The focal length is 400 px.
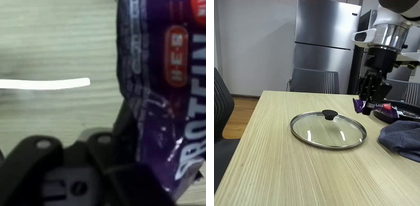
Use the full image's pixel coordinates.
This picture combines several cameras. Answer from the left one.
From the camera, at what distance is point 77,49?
0.28m

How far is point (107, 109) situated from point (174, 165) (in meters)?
0.17

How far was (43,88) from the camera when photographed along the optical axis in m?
0.29

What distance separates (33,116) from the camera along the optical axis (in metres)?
0.31

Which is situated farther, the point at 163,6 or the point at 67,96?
the point at 67,96

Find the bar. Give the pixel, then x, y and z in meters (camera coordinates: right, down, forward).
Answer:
(172, 10), at (0.020, -0.028, 0.117)

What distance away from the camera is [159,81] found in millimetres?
124

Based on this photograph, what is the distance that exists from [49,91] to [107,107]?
1.81 inches

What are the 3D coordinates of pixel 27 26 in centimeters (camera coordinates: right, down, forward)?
(-5.2, -5.2, 26.9)

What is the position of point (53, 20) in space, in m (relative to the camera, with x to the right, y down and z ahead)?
(-0.034, -0.056, 0.267)

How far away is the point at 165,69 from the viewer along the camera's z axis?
0.12 metres

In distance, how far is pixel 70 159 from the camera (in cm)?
11.8

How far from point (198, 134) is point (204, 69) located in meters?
0.02

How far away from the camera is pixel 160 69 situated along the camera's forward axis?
0.403ft

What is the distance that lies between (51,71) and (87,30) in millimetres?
41

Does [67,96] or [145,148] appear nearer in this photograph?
[145,148]

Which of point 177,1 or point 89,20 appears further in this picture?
point 89,20

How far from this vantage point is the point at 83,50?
280mm
